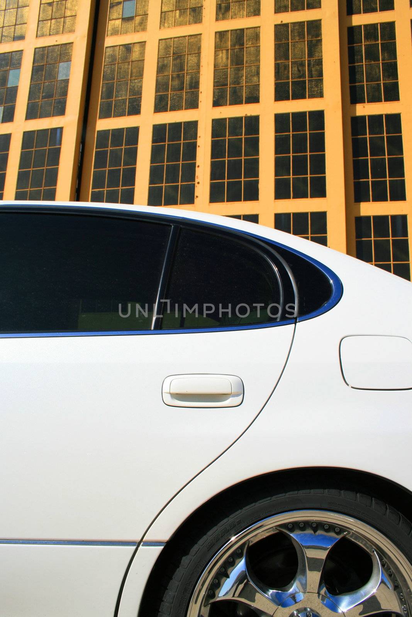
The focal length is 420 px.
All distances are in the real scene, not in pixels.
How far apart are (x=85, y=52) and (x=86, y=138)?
341 cm

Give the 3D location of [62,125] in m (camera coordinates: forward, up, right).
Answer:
(16.28, 7.18, -5.62)

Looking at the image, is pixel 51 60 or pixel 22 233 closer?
pixel 22 233

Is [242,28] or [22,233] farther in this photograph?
[242,28]

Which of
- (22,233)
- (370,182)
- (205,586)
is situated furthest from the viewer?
(370,182)

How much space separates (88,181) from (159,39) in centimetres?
623

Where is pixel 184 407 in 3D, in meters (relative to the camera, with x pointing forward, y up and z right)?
(1.16, -0.28, -0.06)

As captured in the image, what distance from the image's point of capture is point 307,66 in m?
15.0

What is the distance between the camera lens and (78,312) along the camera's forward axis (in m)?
1.30

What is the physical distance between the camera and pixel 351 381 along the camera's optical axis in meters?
1.18

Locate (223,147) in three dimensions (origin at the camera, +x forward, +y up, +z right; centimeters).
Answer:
(1507, 586, 63)

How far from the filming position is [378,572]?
1.17 metres

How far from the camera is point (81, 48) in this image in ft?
54.1

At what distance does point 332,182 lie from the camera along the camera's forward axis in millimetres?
14289

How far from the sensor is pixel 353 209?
14.6 m

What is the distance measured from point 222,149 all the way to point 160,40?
5403 millimetres

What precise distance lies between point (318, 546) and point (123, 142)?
16790 mm

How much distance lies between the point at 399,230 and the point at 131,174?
32.0 ft

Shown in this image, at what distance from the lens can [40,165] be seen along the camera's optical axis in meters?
16.1

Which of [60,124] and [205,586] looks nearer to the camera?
[205,586]

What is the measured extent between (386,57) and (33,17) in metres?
14.2

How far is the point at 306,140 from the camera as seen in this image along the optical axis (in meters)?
14.7

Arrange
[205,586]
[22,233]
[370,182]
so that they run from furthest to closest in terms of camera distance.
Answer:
1. [370,182]
2. [22,233]
3. [205,586]
